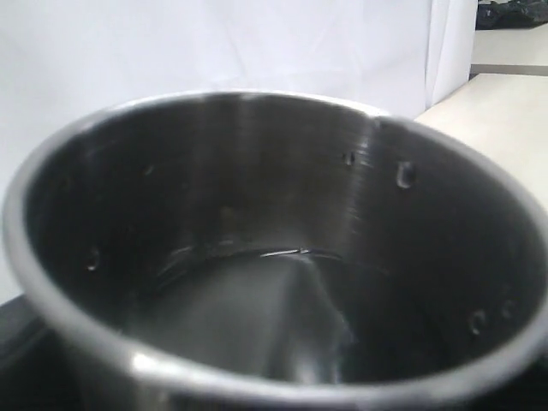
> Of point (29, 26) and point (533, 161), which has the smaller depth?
point (29, 26)
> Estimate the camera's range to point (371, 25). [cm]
59.3cm
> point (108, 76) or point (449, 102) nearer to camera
point (108, 76)
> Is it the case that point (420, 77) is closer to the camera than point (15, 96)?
no
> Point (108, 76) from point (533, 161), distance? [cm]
50.9cm
